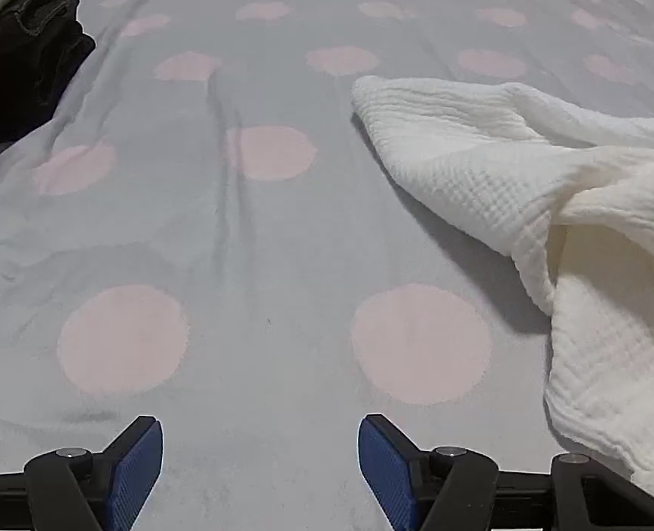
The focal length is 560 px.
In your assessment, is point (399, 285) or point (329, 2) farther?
point (329, 2)

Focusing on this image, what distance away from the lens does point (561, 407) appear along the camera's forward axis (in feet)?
0.77

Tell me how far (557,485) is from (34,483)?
0.09m

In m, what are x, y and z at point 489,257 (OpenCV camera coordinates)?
(0.091, -0.005, 0.309)

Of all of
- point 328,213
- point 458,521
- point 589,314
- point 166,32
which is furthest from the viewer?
point 166,32

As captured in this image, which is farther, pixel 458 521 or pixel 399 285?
pixel 399 285

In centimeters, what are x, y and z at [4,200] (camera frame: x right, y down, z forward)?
(-23.5, -5.1, 36.5)

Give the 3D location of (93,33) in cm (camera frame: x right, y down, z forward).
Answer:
(-28.7, -29.9, 62.9)

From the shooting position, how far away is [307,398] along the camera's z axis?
0.24 metres

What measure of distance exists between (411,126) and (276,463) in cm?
24.4

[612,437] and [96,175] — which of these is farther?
[96,175]

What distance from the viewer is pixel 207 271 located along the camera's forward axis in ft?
0.99

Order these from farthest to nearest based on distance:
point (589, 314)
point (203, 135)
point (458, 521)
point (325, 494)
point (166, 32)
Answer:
point (166, 32)
point (203, 135)
point (589, 314)
point (325, 494)
point (458, 521)

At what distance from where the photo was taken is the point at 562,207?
257 millimetres

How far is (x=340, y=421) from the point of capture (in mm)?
236

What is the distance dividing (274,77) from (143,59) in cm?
16.0

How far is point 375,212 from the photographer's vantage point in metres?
0.34

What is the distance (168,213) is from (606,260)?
255mm

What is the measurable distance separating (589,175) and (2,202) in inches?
14.96

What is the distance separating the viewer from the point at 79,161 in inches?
15.62

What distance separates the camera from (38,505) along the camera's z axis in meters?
0.08

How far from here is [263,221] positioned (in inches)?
13.08

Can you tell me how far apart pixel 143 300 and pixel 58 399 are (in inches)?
2.81
